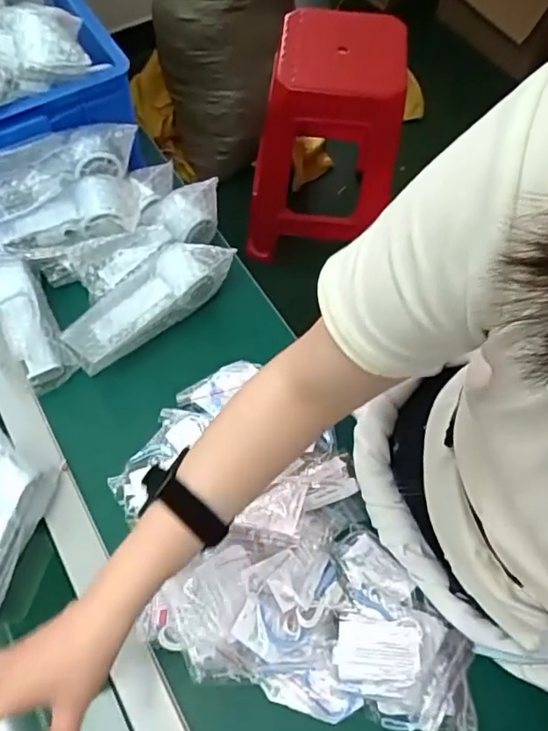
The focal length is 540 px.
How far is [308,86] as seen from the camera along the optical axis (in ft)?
3.751

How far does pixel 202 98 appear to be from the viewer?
155.1 cm

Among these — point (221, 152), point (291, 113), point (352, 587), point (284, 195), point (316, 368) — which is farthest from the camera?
point (221, 152)

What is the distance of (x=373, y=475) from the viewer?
53.8 centimetres

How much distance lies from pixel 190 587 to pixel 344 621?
0.145 m

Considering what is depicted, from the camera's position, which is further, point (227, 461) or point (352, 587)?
point (352, 587)

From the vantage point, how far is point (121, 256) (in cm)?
64.4

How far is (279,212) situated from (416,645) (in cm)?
117.6

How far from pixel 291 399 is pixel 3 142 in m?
0.468

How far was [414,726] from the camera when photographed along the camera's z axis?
1.565ft

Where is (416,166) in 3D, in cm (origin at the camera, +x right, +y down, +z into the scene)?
(46.2, -65.4, 179.3)

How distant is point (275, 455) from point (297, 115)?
105.2cm

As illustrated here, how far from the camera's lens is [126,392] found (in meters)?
0.624

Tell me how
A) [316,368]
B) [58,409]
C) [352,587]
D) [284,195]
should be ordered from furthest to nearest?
1. [284,195]
2. [58,409]
3. [352,587]
4. [316,368]

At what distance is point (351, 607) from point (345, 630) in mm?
22

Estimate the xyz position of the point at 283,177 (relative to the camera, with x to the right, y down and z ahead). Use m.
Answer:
(0.021, -0.493, 1.413)

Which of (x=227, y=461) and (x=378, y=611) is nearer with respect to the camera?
(x=227, y=461)

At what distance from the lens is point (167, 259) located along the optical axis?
63.0 cm

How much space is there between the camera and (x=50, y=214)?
0.619 metres

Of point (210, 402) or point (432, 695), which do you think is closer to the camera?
point (432, 695)

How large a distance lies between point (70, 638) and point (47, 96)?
553 mm

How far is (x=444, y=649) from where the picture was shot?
0.492 m

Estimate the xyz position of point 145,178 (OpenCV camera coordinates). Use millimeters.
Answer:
(-163, -236, 672)
